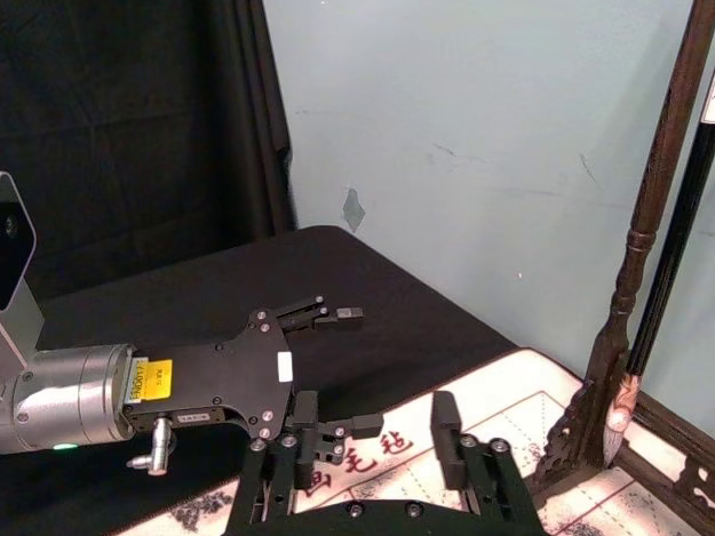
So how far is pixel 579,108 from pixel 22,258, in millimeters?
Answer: 382 millimeters
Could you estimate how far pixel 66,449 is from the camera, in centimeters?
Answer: 39.1 centimeters
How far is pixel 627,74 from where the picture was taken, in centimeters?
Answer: 32.2 centimeters
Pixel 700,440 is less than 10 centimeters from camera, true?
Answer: nope
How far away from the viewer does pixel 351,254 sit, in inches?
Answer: 26.9 inches
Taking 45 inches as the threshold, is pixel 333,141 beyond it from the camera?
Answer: nope
